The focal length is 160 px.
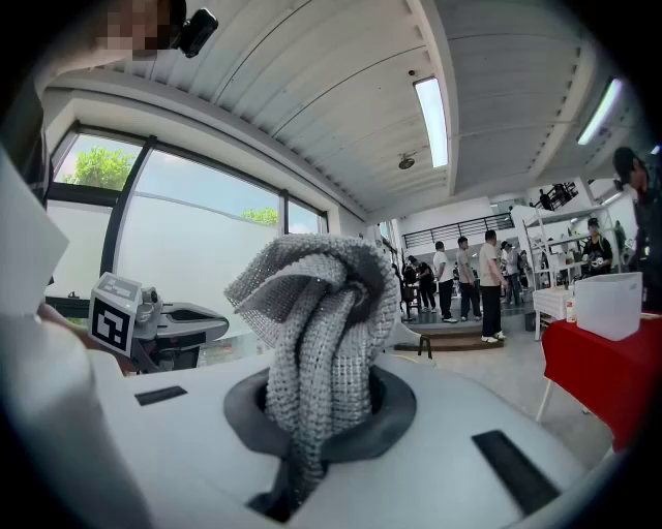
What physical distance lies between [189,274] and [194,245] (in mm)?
257

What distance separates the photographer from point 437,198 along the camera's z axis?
2.525 metres

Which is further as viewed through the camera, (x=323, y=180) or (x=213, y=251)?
(x=323, y=180)

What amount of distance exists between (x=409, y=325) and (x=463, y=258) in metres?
1.639

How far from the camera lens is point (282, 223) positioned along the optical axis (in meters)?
1.895

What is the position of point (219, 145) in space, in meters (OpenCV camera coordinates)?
(-1.042, -1.190, 1.103)

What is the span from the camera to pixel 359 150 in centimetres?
171.0

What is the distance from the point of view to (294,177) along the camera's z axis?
179.6cm

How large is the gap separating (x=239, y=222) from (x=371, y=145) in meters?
1.818

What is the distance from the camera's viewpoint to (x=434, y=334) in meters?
2.357

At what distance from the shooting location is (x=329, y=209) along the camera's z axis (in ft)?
8.555

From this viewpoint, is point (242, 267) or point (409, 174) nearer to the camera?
point (242, 267)

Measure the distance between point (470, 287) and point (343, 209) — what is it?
268.9 cm

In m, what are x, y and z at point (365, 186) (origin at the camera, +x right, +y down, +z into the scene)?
(0.654, -1.407, 2.483)

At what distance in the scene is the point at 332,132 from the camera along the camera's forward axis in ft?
4.720

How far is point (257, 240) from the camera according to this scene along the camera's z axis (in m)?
1.636

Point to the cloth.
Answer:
[314,310]

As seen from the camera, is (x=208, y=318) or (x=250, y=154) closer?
(x=208, y=318)
